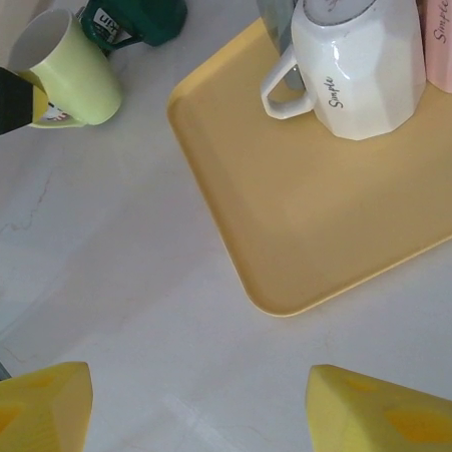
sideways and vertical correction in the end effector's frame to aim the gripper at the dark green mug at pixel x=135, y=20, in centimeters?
Left: 6.6 centimeters, up: 9.4 centimeters.
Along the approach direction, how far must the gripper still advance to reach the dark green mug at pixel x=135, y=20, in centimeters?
39.9 centimeters.
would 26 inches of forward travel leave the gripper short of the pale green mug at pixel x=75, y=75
No.
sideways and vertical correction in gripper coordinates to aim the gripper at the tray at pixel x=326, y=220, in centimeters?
Right: 10.3 centimeters, down: 5.5 centimeters.
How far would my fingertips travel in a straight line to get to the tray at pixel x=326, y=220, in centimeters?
25.0 centimeters.
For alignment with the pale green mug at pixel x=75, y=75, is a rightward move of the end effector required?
No.
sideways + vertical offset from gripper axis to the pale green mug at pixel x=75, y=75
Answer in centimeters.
Left: 12.2 centimeters, up: 4.4 centimeters.
